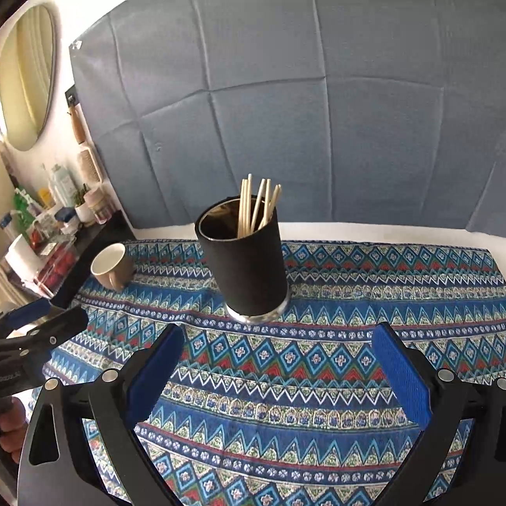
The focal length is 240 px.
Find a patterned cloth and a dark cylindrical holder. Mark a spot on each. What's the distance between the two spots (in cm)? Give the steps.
Patterned cloth: at (287, 411), depth ≈ 26.0 cm
Dark cylindrical holder: at (248, 271), depth ≈ 29.5 cm
Gap in the image plane ≈ 18.6 cm
Depth gap = 29.5 − 26.0 = 3.5 cm
Total distance = √(gap in the image plane² + depth gap²) = √(18.6² + 3.5²) = 18.9 cm
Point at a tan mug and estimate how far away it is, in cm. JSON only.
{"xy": [120, 269], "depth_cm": 42.2}
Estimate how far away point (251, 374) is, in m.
0.305
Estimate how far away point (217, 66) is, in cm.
30.8
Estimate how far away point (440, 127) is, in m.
0.301
